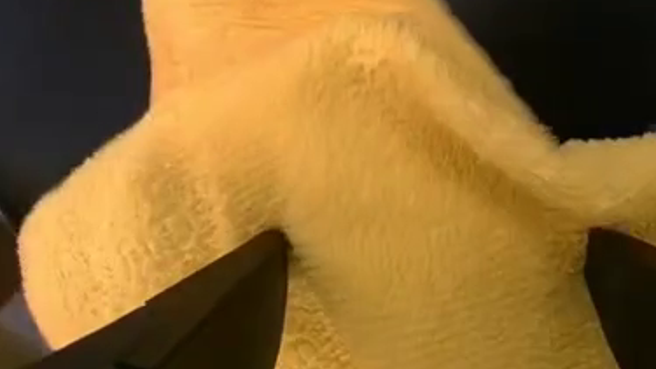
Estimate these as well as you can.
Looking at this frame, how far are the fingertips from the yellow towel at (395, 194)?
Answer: 15 millimetres
